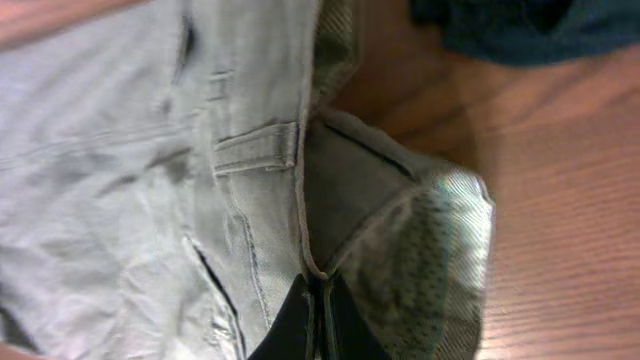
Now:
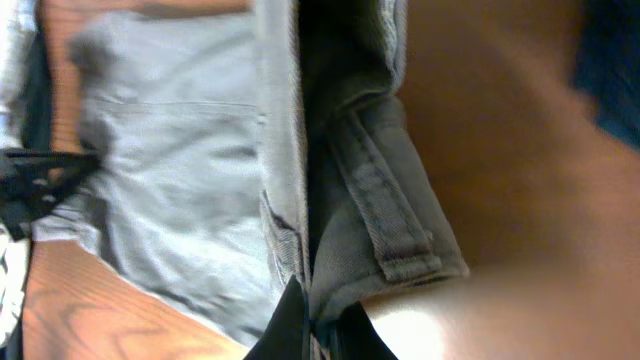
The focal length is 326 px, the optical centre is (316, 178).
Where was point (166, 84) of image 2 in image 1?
[27, 134]
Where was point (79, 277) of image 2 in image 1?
out of view
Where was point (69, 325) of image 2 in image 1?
out of view
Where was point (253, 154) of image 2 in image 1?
[137, 180]
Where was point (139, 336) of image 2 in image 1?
out of view
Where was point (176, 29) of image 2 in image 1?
[16, 71]
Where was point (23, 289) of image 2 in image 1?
out of view
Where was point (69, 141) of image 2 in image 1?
out of view
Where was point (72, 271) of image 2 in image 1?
out of view
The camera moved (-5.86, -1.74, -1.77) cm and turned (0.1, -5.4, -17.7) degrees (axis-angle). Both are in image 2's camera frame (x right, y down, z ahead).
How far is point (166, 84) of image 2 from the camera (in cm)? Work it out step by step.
Same point in image 1: (27, 134)
Lens distortion: small
With the camera's turn undone = (27, 134) rotated by (-0.1, 5.4, 17.7) degrees = (102, 62)
Parallax in x = 102 - 166 = -64 px
Pixels from centre = 102 - 316 = -214 px
Depth = (focal length × move right - pixels from centre × move ahead) / parallax = (326 × (-5.86) - (-214) × (-1.77)) / (-64) = (-1910.36 - 378.78) / (-64) = -2289.14 / (-64) = 35.8 cm
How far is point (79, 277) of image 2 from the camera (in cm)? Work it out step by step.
Same point in image 1: out of view, so can't triangulate
Depth by eye ≈ 44.4 cm
